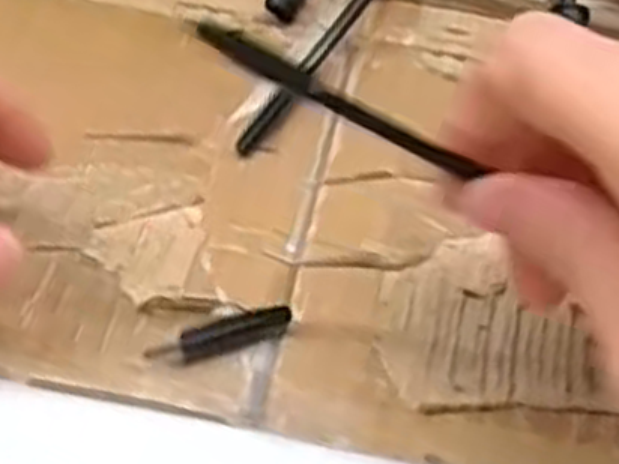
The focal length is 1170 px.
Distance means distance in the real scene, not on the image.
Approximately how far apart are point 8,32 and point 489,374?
0.15 metres

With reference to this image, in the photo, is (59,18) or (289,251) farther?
(59,18)

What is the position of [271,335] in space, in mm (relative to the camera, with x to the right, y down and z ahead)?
(-9, 23, 261)

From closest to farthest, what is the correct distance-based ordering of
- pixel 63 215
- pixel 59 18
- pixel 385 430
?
1. pixel 385 430
2. pixel 63 215
3. pixel 59 18

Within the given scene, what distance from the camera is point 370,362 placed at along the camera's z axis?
0.847 ft

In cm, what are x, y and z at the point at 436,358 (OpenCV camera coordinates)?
(2.8, 2.8, 26.1)

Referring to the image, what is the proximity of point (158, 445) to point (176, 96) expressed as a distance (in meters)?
0.10

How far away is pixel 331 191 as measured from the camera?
0.930ft

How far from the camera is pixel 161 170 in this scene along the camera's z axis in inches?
11.13

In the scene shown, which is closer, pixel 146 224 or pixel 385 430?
pixel 385 430

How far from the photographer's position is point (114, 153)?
284mm

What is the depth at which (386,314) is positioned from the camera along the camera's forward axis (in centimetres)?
26.6

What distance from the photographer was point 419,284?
0.27 m

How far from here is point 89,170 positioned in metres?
0.28

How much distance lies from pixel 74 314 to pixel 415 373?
0.251 ft

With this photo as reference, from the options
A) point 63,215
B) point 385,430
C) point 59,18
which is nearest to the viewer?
point 385,430

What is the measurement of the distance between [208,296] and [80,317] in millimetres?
29

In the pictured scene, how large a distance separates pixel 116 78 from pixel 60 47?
0.02 m

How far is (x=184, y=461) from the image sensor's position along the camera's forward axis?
22.6cm

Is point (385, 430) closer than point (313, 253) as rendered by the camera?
Yes

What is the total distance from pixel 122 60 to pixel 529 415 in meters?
0.14

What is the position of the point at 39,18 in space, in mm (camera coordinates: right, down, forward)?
(-71, -56, 311)

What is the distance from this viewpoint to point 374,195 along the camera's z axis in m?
0.28
